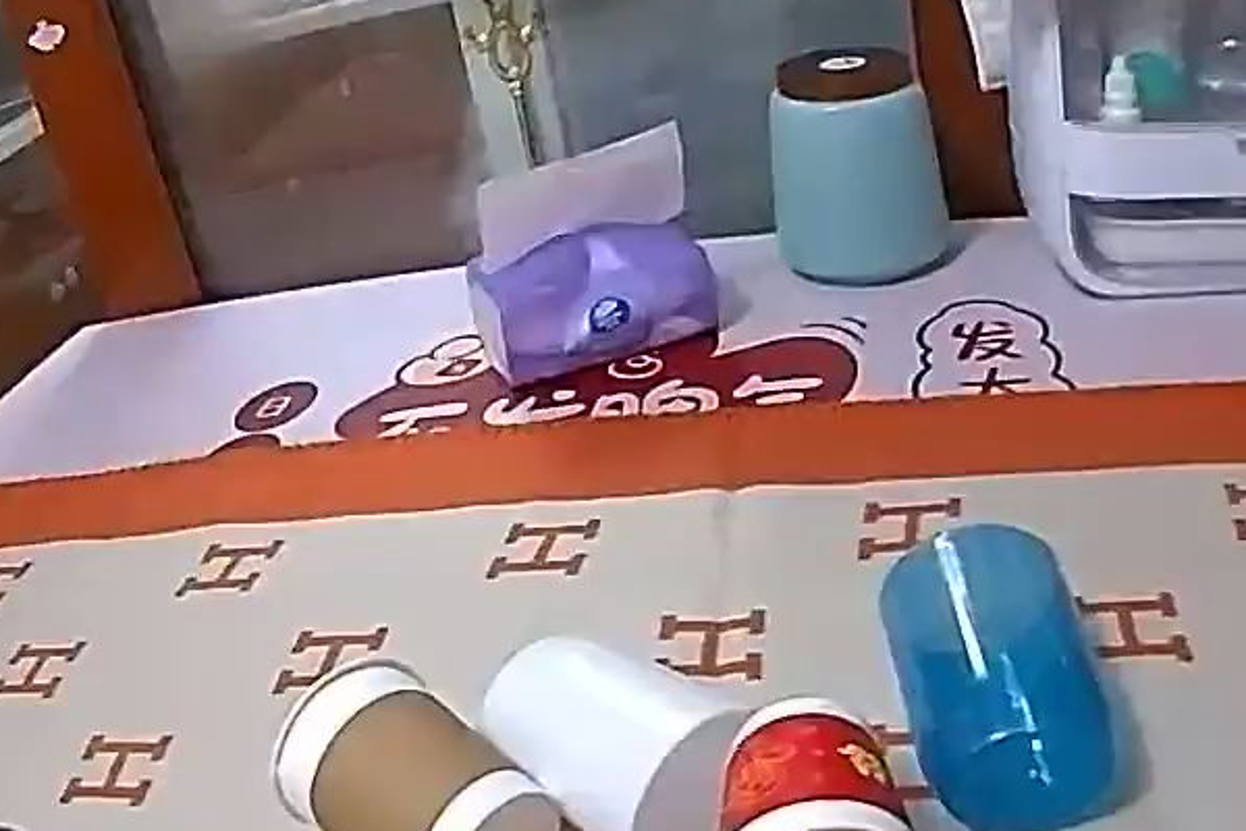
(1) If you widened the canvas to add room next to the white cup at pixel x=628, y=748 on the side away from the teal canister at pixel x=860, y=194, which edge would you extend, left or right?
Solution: left
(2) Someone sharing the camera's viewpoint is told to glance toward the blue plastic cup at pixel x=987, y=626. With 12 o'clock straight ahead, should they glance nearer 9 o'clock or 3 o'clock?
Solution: 3 o'clock
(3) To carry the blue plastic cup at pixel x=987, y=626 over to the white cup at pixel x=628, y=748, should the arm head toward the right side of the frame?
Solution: no
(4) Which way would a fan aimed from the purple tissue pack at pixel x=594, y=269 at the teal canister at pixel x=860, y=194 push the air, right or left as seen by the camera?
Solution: right
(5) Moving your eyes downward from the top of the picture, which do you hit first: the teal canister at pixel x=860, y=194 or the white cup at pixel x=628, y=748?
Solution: the teal canister
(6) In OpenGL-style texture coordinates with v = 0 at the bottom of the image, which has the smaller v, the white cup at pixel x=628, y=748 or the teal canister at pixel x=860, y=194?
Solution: the white cup
